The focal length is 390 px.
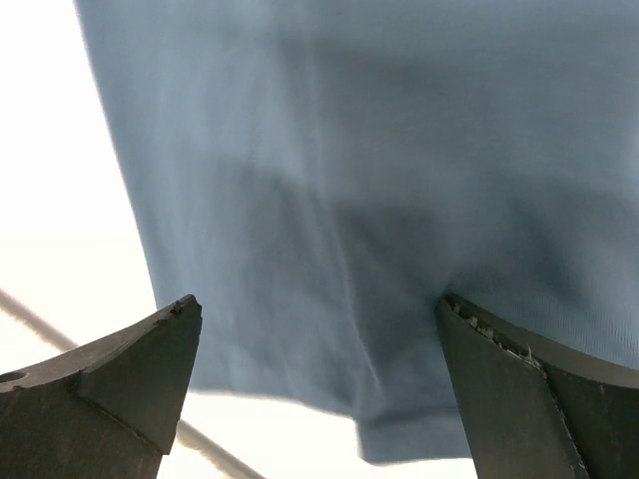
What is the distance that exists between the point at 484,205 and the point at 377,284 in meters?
0.048

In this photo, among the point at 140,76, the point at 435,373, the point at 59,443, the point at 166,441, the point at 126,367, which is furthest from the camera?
the point at 140,76

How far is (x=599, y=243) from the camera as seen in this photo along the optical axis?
0.121 metres

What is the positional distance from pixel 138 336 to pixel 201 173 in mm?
99

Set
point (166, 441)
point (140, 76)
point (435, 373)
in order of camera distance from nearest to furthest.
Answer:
point (166, 441) → point (435, 373) → point (140, 76)

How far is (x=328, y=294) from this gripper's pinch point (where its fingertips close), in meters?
0.017

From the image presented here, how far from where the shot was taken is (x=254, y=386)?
0.220 meters

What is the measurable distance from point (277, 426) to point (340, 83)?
18.4 cm

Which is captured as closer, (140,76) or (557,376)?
(557,376)

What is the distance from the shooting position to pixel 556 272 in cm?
13.0

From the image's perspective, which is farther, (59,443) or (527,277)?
(527,277)

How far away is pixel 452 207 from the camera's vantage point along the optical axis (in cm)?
13.2

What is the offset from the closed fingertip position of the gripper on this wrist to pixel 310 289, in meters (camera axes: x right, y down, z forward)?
(-0.003, -0.003, 0.023)

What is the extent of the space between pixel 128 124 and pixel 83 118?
0.115 ft

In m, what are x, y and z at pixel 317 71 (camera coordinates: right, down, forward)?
(-0.002, -0.059, 0.135)

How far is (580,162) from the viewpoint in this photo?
0.378ft

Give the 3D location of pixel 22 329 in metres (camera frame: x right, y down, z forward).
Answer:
(-0.253, 0.074, 0.330)

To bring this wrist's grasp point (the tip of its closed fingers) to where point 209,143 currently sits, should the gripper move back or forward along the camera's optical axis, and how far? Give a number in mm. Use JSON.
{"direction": "forward", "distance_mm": 26}

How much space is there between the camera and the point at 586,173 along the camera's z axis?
0.116 meters

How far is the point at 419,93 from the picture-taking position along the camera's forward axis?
0.124 meters

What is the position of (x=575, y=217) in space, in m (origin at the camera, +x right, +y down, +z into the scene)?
(0.079, -0.008, 0.121)

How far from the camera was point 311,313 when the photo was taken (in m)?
0.178

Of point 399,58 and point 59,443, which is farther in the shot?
point 399,58

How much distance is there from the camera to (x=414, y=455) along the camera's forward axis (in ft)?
0.599

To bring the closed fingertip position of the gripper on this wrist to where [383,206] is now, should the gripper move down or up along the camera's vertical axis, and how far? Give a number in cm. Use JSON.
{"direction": "up", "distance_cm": 3.6}

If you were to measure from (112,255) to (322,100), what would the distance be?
17.5cm

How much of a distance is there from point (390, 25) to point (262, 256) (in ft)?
0.348
